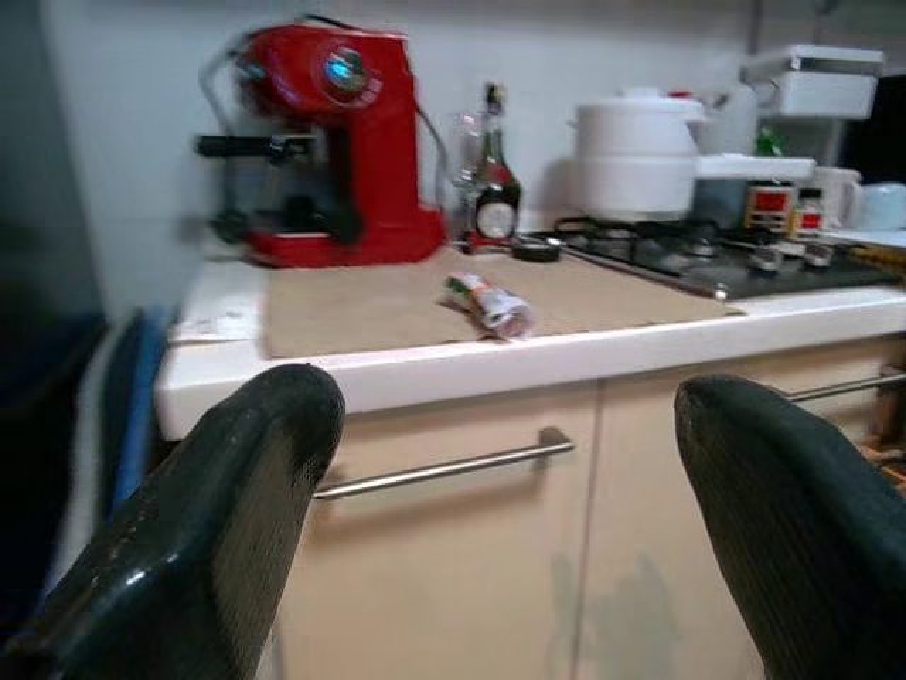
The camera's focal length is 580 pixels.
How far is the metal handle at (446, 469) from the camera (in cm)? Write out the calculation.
Physical size ≈ 20.0 cm
Edge pixels: (328, 500), (567, 438)
Apparent size = sqrt((567 - 328)^2 + (500 - 438)^2) = 247 px
Distance = focal length * physical size / apparent size = 580 * 20.0 / 247 = 47.0 cm
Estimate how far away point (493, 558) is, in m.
0.50
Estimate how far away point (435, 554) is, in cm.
47.8
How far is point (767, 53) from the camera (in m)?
1.14
